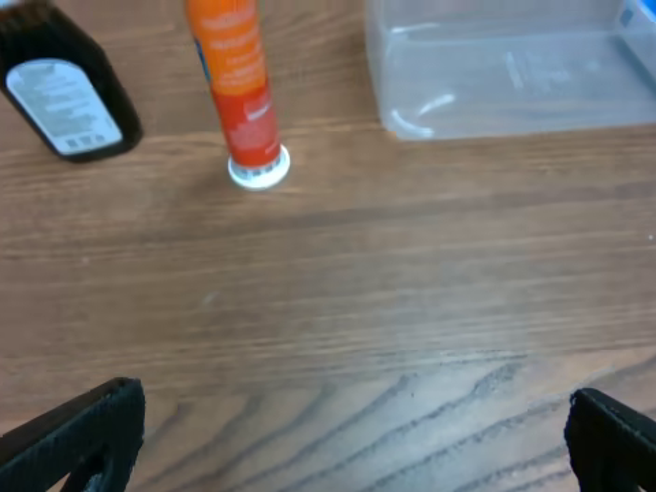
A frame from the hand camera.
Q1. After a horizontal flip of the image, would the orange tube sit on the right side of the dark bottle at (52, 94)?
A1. no

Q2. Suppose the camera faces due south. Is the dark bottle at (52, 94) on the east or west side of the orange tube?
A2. east

